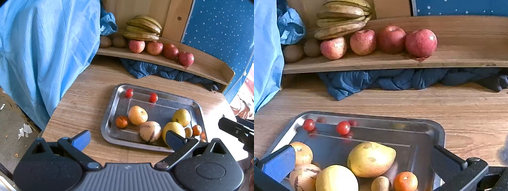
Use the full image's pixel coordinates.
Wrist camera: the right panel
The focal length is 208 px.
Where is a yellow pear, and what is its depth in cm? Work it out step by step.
Location: (370, 159)
Edge pixels: (349, 153), (390, 167)
Size in pixels = sqrt((390 - 349)^2 + (167 - 153)^2) = 43 px
True size ≈ 6.0 cm
Depth = focal length * true size / size in pixels = 208 * 6.0 / 43 = 29.0 cm
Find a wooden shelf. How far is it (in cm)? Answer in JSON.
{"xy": [485, 47], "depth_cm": 42.1}
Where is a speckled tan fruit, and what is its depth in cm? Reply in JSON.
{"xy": [304, 179], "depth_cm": 26.6}
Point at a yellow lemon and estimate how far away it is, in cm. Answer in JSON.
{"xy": [336, 184], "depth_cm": 24.1}
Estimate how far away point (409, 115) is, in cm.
39.3
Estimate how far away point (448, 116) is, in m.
0.37
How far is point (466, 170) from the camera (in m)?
0.08
